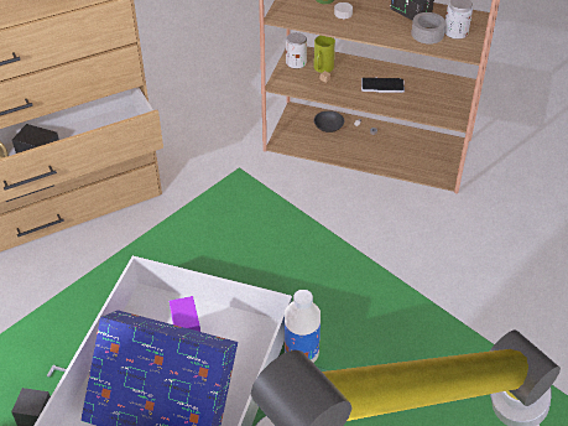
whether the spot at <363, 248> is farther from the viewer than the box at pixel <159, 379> yes
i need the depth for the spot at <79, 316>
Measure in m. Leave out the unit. 1.58
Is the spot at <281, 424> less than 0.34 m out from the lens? no
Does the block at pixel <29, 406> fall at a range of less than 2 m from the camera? yes
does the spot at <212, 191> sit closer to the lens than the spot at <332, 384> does no
